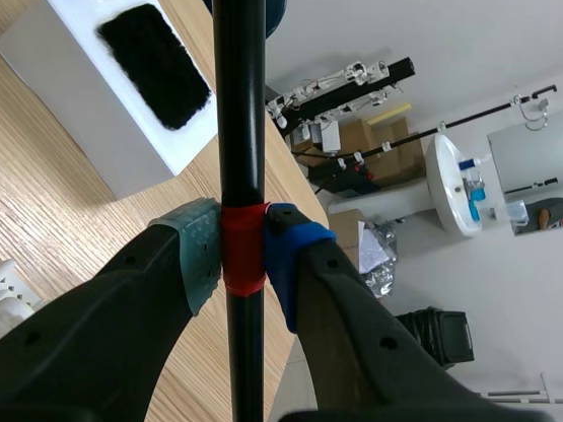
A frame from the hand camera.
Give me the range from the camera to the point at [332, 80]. about 1.864 m
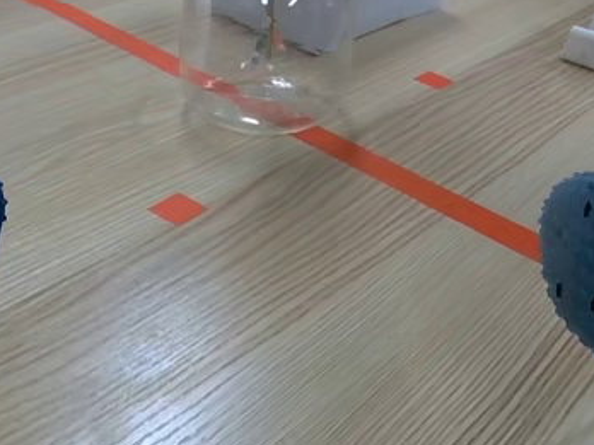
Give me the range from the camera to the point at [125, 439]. about 0.209 m
